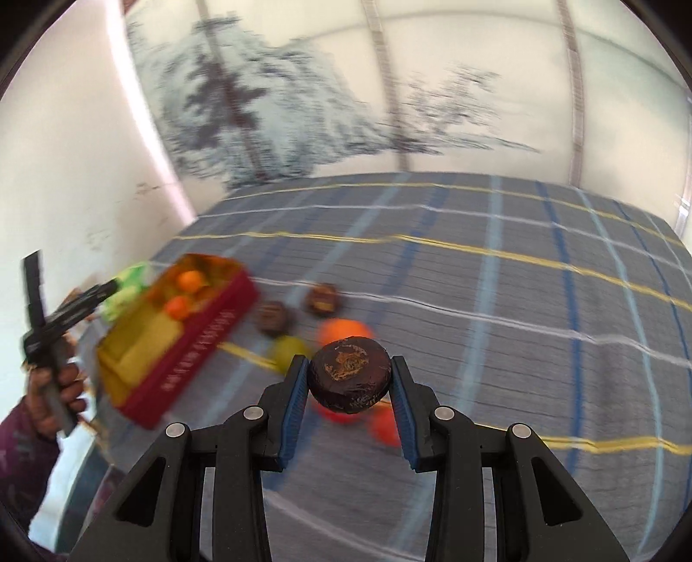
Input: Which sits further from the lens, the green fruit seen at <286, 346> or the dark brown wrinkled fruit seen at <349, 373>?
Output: The green fruit, by depth.
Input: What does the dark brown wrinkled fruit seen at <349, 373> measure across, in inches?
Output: Approximately 1.5 in.
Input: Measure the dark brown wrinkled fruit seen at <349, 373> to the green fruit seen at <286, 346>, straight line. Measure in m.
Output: They're about 0.125 m apart.
